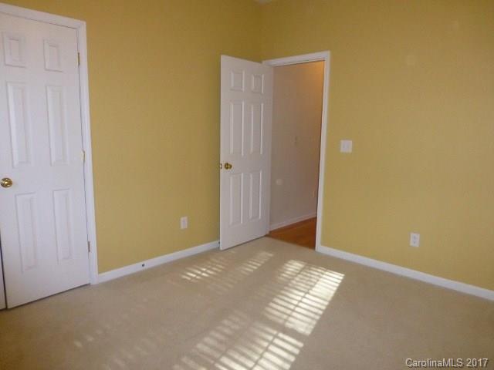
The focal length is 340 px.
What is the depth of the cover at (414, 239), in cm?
305.6
